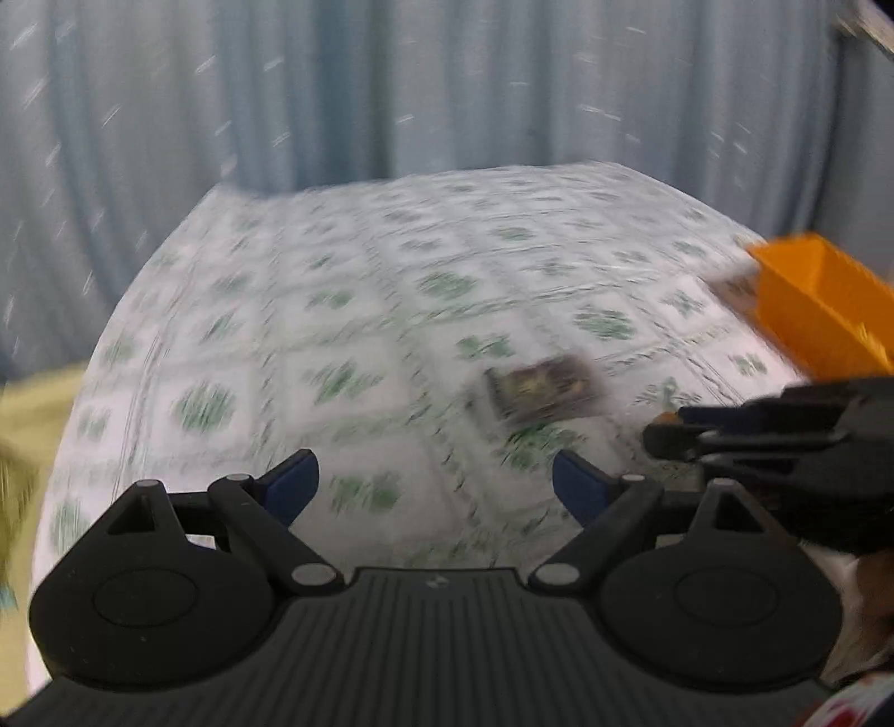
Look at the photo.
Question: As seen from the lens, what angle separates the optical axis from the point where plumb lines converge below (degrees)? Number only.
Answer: 48

